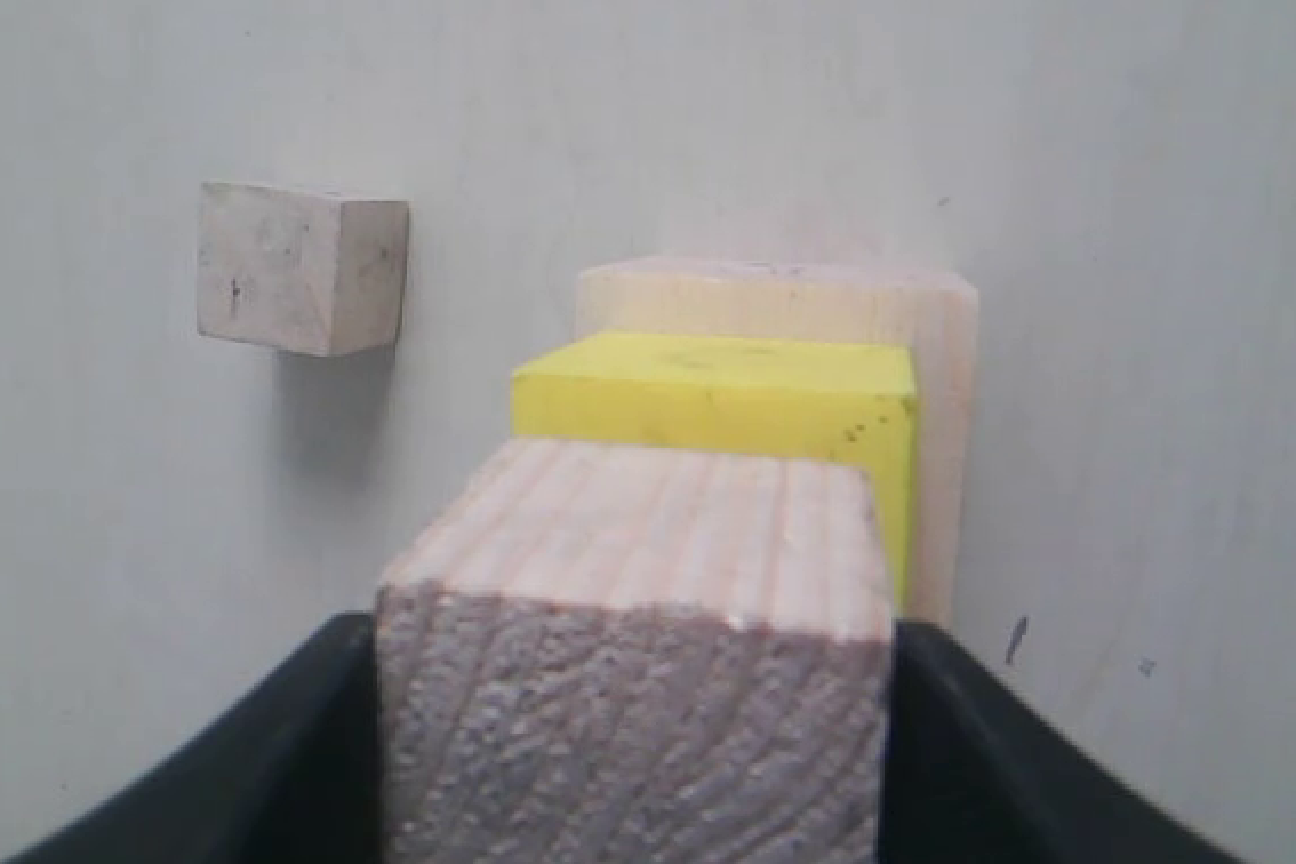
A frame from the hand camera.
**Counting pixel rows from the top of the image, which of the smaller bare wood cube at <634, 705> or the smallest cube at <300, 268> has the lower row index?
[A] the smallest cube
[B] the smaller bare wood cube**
[A] the smallest cube

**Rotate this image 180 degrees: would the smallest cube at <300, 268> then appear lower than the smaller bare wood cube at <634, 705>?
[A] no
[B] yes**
[B] yes

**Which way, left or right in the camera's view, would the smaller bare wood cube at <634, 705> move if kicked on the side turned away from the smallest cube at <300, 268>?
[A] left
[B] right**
[A] left

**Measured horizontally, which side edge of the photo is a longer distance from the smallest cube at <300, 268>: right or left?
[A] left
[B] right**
[B] right

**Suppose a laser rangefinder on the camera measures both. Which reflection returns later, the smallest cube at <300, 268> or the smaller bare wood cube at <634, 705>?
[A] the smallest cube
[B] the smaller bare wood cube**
[A] the smallest cube

